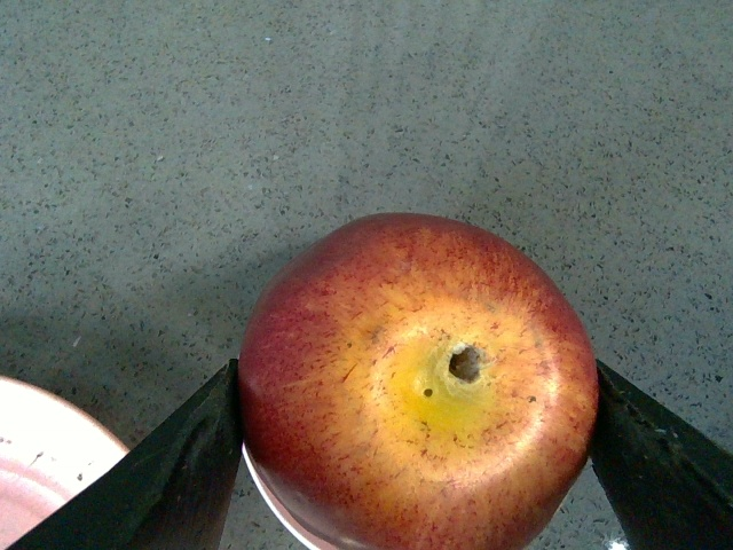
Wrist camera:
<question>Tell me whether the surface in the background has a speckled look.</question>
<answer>Yes, it does.</answer>
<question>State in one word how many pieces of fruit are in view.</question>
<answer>One</answer>
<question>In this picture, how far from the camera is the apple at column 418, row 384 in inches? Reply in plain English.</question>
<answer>Approximately 3.0 inches.</answer>
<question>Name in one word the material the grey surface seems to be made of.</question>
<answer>Stone</answer>
